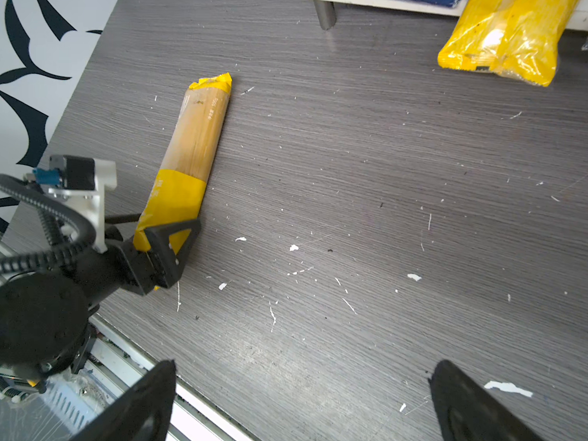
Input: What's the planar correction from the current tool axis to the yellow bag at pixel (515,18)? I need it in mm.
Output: Move 163 mm to the right and 128 mm up.
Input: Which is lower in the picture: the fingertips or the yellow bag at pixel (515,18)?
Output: The fingertips are lower in the picture.
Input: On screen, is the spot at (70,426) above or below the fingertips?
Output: In the picture, the spot at (70,426) is below the fingertips.
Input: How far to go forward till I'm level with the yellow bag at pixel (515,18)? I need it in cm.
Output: That'd be 18.2 cm.
